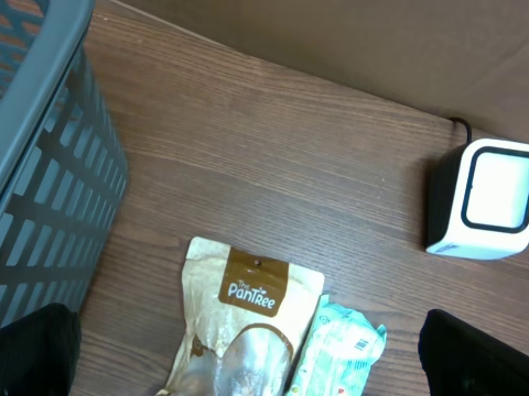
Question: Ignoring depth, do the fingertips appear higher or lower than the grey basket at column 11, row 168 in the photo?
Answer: Lower

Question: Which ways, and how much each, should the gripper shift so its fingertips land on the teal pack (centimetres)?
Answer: 10.3 right, 22.9 down, 19.7 forward

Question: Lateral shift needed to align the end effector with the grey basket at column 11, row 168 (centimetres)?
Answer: 9.8 left

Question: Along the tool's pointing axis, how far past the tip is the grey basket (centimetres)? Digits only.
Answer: 6.9

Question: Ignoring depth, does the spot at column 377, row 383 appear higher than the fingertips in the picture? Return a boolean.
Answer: False

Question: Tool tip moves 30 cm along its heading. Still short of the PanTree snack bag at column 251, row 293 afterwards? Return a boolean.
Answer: False

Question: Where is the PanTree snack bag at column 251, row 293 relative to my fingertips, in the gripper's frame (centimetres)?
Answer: 0.5 right, 17.6 down, 21.7 forward

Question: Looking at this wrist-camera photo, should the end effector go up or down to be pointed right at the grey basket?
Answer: up

